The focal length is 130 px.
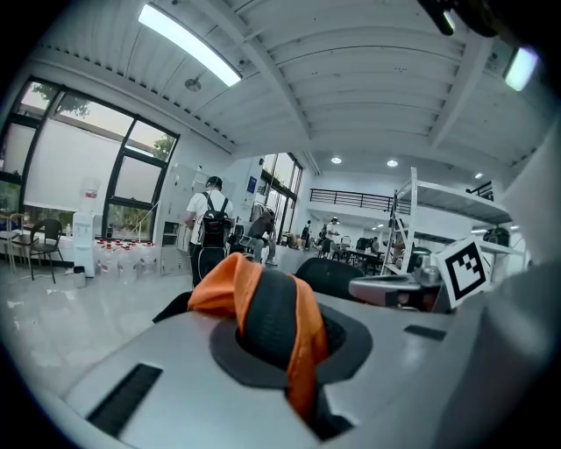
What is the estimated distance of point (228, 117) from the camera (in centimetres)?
197.3

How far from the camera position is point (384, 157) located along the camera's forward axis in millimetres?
4542

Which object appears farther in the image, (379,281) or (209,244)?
(209,244)

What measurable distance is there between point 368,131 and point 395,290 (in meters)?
2.39

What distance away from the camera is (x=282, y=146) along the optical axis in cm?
235.1

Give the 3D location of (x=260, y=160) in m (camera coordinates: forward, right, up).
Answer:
(3.963, -0.700, 1.946)

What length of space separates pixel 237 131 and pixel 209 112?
2.227ft

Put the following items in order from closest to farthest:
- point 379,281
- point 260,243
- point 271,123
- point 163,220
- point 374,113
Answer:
1. point 379,281
2. point 374,113
3. point 163,220
4. point 271,123
5. point 260,243

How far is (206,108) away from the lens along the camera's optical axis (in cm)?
171.0

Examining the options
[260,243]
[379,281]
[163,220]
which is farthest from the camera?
[260,243]

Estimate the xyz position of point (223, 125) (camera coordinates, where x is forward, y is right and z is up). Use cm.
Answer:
(221.7, -121.8, 196.5)

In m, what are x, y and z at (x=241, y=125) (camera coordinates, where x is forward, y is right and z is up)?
(2.189, -0.806, 1.878)

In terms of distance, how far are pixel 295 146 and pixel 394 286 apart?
2.55 metres

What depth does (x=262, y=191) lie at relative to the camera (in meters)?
4.80

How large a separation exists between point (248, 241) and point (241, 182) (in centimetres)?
168.1

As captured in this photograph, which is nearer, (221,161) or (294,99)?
(294,99)

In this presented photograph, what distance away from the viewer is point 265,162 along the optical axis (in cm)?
452.0

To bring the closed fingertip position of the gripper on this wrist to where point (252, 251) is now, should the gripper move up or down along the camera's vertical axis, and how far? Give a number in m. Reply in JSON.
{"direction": "down", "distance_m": 0.728}

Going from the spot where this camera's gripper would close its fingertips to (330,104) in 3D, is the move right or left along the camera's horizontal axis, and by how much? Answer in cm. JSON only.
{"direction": "right", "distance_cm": 63.4}

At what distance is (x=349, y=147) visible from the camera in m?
1.80

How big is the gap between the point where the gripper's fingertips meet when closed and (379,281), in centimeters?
15.4

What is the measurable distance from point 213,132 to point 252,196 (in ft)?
6.65

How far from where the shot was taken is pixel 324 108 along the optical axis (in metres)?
1.48

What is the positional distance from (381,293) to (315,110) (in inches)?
89.15

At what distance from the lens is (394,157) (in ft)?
14.11

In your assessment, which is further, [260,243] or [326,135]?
[260,243]

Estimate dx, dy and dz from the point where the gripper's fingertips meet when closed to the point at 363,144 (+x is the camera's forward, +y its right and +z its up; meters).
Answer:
(1.550, 1.216, 1.236)
